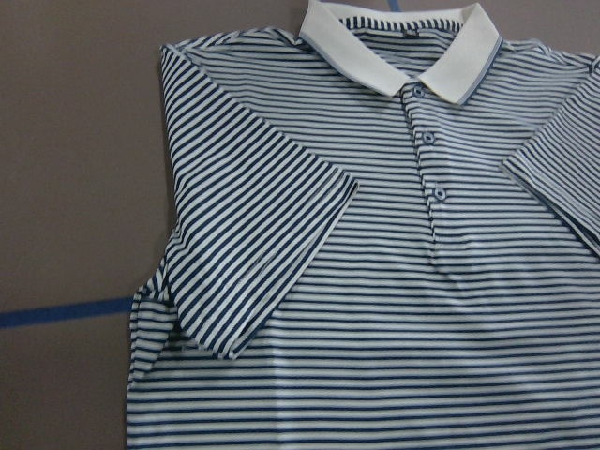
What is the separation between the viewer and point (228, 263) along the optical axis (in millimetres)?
289

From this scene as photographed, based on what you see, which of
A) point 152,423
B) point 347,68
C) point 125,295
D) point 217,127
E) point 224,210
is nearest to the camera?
point 152,423

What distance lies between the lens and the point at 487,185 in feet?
1.168

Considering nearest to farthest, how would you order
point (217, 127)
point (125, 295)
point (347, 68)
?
point (125, 295), point (217, 127), point (347, 68)

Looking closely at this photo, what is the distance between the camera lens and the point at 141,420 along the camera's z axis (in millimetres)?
249

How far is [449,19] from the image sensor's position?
1.361 feet

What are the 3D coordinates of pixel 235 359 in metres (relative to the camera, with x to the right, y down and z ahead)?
(-0.040, 0.082, 0.270)

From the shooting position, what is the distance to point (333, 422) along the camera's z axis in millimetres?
264

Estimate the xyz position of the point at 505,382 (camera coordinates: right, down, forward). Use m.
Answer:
(0.138, 0.104, 0.292)

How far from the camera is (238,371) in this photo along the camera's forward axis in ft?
0.876

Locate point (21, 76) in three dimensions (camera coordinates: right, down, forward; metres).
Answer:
(-0.209, -0.113, 0.324)

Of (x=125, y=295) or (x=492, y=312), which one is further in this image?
(x=492, y=312)

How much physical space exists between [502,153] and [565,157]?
0.200 ft

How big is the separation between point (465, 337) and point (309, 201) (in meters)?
0.144

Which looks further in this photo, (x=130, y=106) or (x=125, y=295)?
(x=130, y=106)

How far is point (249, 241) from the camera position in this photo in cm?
30.0

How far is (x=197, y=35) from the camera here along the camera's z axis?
0.369m

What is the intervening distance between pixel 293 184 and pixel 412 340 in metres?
0.138

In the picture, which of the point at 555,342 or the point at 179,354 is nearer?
the point at 179,354

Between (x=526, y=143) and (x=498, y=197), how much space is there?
0.224 ft

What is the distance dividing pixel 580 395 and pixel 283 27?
0.372 m

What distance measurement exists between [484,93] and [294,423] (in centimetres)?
32.5

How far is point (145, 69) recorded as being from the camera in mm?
346
